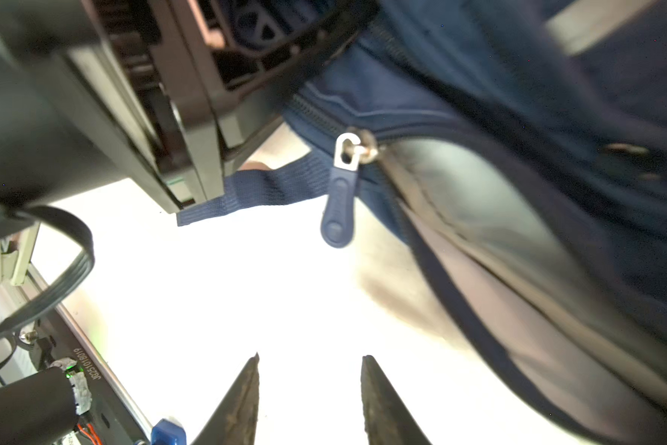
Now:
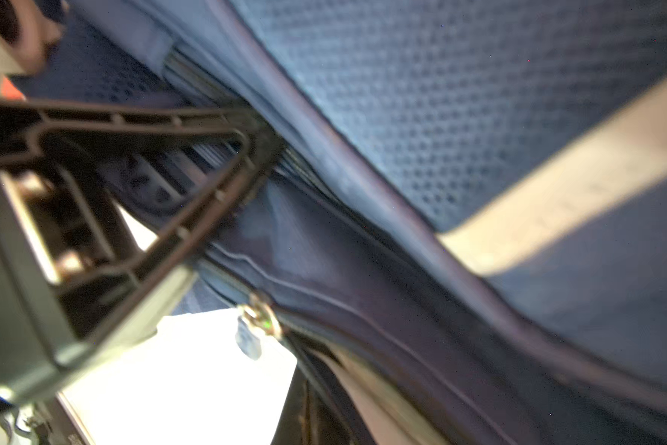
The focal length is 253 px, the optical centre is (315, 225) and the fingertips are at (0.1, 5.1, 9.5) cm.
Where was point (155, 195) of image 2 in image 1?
[260, 33]
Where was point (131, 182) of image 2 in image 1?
[239, 19]
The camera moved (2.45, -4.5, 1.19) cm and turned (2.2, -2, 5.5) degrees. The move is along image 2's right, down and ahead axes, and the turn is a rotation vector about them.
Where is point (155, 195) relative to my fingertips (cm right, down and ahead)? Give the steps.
Same point in image 1: (260, 33)
Lens distortion: small, but non-square pixels can throw off triangulation
Depth ~ 7.5 cm
Right of the camera = (x - centre x) * depth / focal length = (155 - 315) * 7.5 / 253 = -4.7 cm
Down from the camera = (y - centre y) * depth / focal length = (195 - 225) * 7.5 / 253 = -0.9 cm
Offset = (right, down, depth) - fingertips = (-4.7, -0.9, 7.5) - (0.1, 5.1, 9.5) = (-4.8, -6.0, -2.0) cm
Would closing now pinch that exact spot? no
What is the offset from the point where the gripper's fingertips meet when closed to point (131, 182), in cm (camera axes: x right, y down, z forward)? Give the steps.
Same point in image 1: (239, 19)
Lens distortion: small
Corrected for the turn = (239, 19) rotated by (-2.2, 2, -5.5) degrees = (232, 44)
Parallax in y = 44 - 182 = -138 px
Pixels from centre = 44 - 225 = -181 px
Depth = (focal length * move down - pixels from centre * move ahead) / parallax = (253 * (-4.5) - (-181) * 1.19) / (-138) = (-1138.5 - (-215.39)) / (-138) = -923.11 / (-138) = 6.7 cm
Right of the camera = (x - centre x) * depth / focal length = (131 - 315) * 6.7 / 253 = -4.9 cm
Down from the camera = (y - centre y) * depth / focal length = (182 - 225) * 6.7 / 253 = -1.1 cm
Offset = (right, down, depth) - fingertips = (-4.9, -1.1, 6.7) - (0.1, 5.1, 9.5) = (-5.0, -6.2, -2.8) cm
Would closing now pinch that exact spot? no
